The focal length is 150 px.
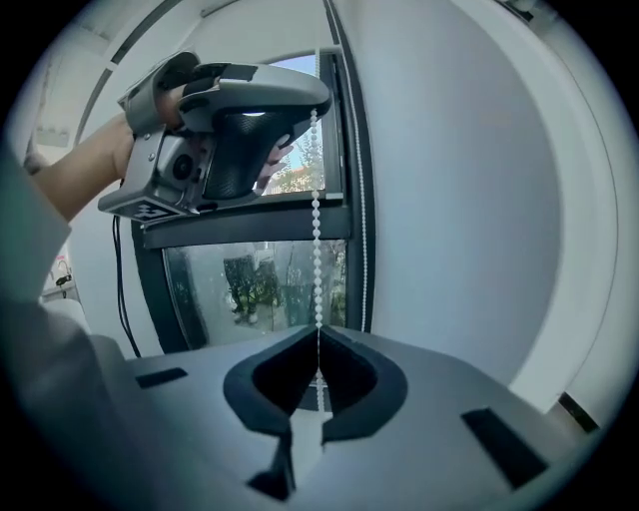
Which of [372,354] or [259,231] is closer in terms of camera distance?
[372,354]

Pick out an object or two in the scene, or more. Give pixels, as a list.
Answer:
- black cable (118, 269)

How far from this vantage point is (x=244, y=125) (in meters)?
0.078

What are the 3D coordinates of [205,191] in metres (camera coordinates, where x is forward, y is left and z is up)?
(0.092, 0.086, 0.046)

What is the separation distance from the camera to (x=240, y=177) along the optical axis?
0.096 m

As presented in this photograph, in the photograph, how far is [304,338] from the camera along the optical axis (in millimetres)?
86

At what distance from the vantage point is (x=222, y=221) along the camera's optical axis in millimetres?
314

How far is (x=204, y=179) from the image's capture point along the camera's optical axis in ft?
0.292

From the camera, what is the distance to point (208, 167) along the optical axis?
87mm

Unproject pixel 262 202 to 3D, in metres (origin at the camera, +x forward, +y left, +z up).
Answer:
(0.286, 0.118, 0.104)

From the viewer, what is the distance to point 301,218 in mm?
294

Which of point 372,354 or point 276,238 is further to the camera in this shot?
point 276,238

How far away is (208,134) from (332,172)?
0.223 m

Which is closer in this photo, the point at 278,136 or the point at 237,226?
the point at 278,136

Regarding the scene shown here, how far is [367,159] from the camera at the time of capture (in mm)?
221

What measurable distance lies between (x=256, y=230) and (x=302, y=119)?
25.9cm

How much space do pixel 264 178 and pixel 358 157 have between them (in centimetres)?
18.8

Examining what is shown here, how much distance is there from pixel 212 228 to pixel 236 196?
0.973 feet
